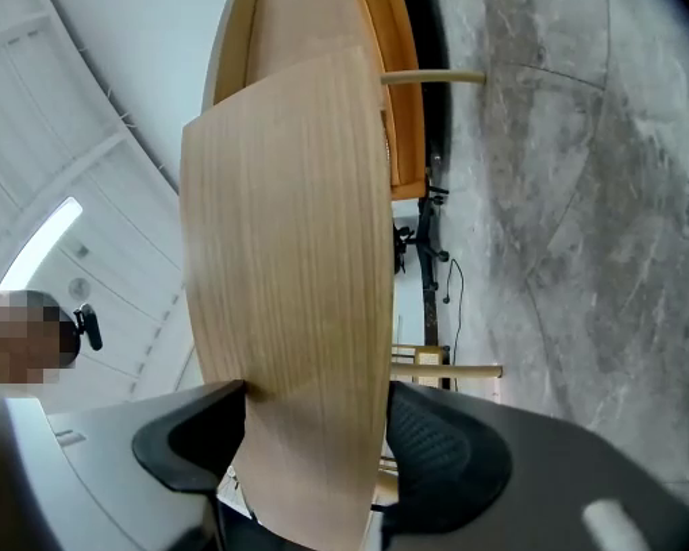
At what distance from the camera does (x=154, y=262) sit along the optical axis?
5.922 feet

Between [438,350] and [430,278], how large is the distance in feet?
2.274

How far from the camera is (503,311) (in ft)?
1.761

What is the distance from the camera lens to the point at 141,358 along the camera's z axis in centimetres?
155.1

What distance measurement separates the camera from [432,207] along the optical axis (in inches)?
52.32

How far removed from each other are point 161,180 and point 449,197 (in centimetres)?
276.3

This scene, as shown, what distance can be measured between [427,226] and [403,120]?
0.772 metres

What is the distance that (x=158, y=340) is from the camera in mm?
1739

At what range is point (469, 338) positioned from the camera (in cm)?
79.5

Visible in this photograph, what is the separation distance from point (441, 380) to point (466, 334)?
0.312 m

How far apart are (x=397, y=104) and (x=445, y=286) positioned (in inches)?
40.87

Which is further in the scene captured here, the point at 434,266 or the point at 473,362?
the point at 434,266

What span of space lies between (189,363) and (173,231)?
1.662 meters

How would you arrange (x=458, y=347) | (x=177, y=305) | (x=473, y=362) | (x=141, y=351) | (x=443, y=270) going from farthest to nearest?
(x=177, y=305)
(x=141, y=351)
(x=443, y=270)
(x=458, y=347)
(x=473, y=362)

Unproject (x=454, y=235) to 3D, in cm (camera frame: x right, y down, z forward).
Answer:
(59.6, -21.6, 105.6)

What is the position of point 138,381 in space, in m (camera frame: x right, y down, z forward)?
(-2.287, 1.196, 1.457)

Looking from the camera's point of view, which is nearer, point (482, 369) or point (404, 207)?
point (482, 369)

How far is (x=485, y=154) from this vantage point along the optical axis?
60.1 centimetres

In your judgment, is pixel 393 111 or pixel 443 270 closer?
pixel 393 111

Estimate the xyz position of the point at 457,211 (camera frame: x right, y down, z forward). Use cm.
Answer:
(58.4, -33.0, 99.2)

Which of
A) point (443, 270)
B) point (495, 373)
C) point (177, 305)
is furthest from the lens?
point (177, 305)

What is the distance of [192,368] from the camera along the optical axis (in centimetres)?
179.3

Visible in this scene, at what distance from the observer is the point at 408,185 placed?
3.327 ft
